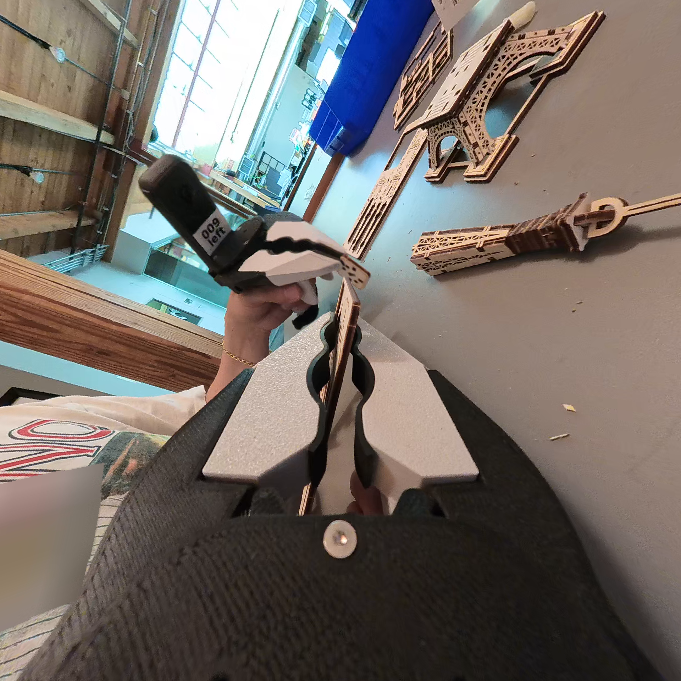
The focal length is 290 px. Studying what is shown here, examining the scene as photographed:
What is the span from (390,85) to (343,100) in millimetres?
95

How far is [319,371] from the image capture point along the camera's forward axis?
0.101 m

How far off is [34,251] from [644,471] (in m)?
5.760

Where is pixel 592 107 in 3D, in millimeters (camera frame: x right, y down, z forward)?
(111, -102, 126)

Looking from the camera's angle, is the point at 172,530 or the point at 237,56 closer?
the point at 172,530

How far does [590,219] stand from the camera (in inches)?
3.64

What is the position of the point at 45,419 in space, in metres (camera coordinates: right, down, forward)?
(-0.306, 0.082, 0.296)

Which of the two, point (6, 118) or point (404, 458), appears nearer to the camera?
point (404, 458)

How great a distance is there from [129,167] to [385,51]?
220.70 inches

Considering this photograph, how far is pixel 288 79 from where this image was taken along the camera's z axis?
490.5 centimetres

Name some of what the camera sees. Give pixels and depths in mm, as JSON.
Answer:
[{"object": "flat wooden parts sheet", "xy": [348, 313], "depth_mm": 104}]

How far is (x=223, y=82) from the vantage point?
468.2 cm

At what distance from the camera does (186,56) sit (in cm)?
432.0

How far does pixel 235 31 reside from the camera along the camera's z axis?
4.388 metres

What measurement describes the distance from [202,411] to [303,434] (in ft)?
0.097

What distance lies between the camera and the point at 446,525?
0.052 m

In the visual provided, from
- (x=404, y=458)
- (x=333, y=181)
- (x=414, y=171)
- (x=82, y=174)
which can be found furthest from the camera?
(x=82, y=174)

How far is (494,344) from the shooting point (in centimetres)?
12.1
